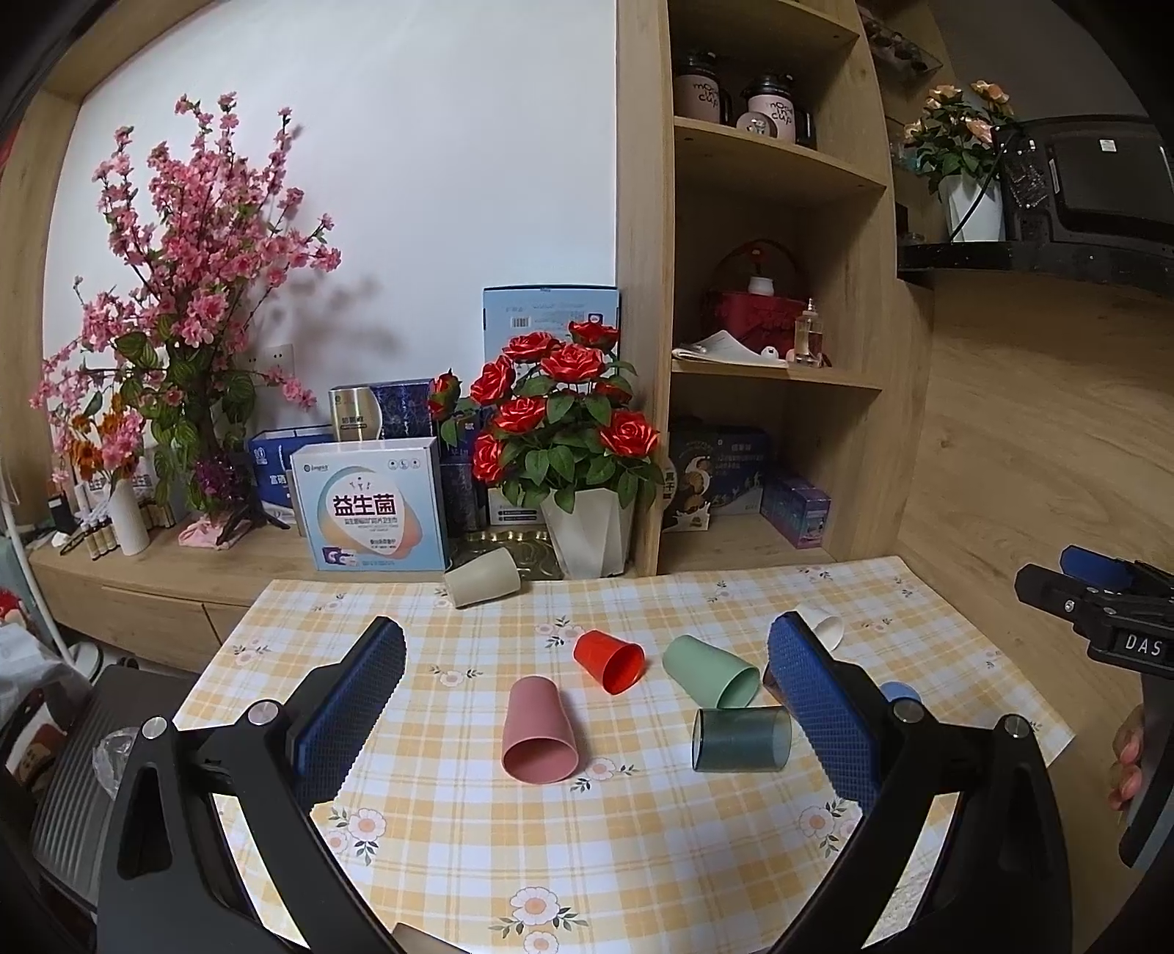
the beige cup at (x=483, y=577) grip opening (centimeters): 6.9
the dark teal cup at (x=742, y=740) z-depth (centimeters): 36.1
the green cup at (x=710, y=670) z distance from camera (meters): 0.454
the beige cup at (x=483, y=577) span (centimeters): 11.2
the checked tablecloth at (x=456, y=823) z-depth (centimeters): 32.2
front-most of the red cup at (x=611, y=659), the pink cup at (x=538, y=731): pink cup
